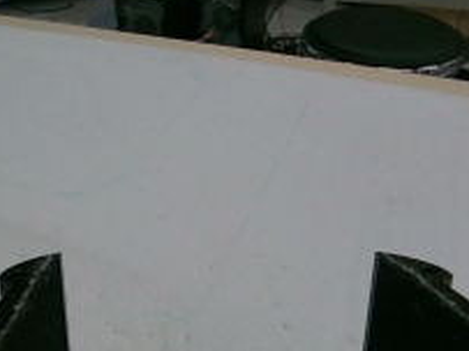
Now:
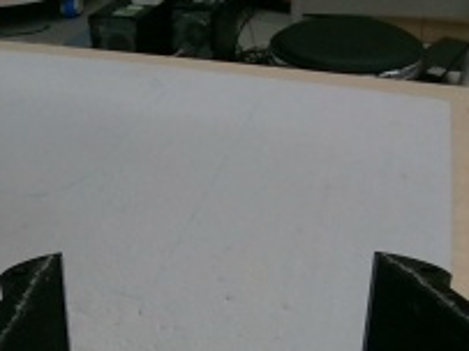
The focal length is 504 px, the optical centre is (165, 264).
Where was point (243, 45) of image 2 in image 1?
[272, 31]
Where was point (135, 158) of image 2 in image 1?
[176, 156]
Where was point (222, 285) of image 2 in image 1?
[279, 310]
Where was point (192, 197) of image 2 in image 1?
[241, 204]
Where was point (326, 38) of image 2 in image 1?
[363, 28]
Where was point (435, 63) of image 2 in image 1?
out of view
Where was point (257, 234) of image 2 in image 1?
[315, 251]
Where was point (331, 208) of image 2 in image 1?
[396, 225]
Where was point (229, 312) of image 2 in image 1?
[288, 343]
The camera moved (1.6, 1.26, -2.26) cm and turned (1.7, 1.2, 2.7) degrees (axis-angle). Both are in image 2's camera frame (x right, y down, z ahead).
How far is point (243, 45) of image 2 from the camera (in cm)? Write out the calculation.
Same point in image 1: (272, 31)
Lens distortion: small
Without the rotation = (272, 31) rotated by (-1.7, -1.2, -2.7) degrees = (249, 45)
Parallax in x = 249 − 243 = 6 px, too small to triangulate
Estimated depth ≈ 165.2 cm
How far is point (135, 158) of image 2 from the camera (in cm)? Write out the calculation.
Same point in image 1: (176, 156)
Lens distortion: small
Without the rotation = (176, 156) rotated by (-1.7, -1.2, -2.7) degrees = (161, 171)
Parallax in x = 161 − 135 = 26 px
Pixels from centre = 161 − 165 = -4 px
Depth = (focal length × move right − pixels from centre × move ahead) ÷ parallax = (504 × 1.6 − (-4) × (-2.26)) ÷ 26 = (806.4 − 9.04) ÷ 26 = 797.36 ÷ 26 = 30.7 cm
